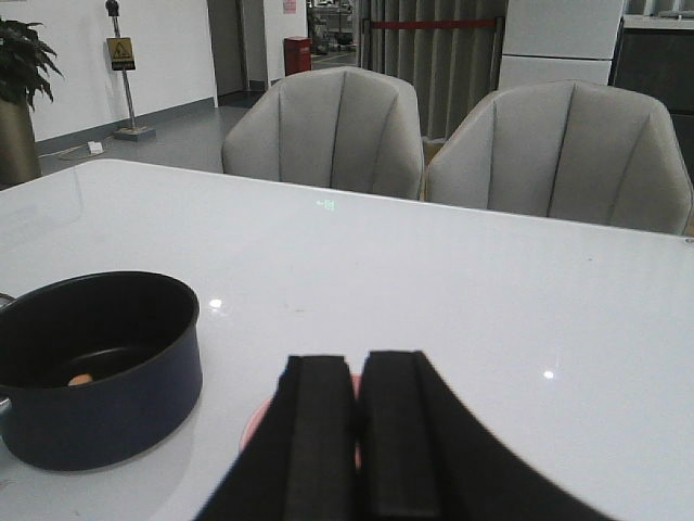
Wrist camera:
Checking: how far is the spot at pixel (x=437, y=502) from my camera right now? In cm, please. 8 centimeters
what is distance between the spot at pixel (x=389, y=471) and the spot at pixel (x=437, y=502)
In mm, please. 8 millimeters
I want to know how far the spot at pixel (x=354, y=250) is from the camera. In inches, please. 30 inches
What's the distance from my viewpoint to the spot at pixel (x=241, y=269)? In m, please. 0.70 meters
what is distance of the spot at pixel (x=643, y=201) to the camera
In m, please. 0.97 meters
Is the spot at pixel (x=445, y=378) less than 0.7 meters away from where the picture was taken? yes
